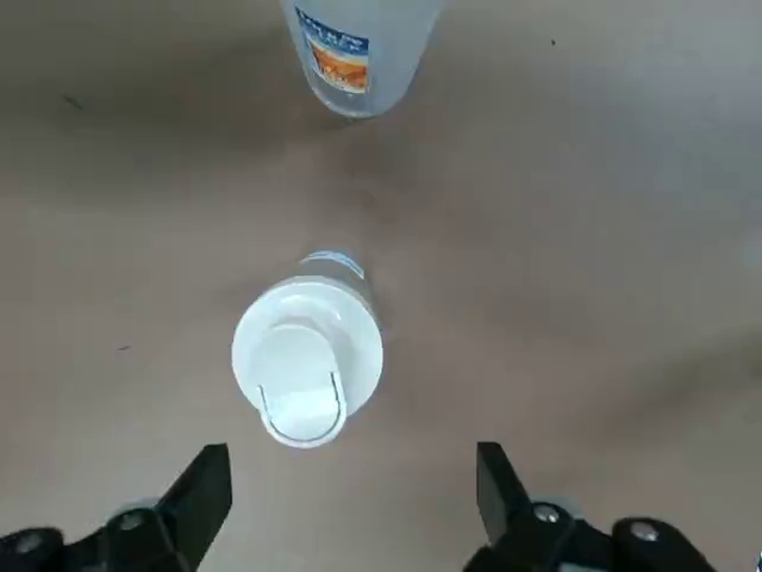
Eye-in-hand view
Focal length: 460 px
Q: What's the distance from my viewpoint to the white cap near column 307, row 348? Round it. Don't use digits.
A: fifteen centimetres
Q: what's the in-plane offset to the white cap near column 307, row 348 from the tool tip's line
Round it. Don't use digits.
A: left: two centimetres / up: four centimetres
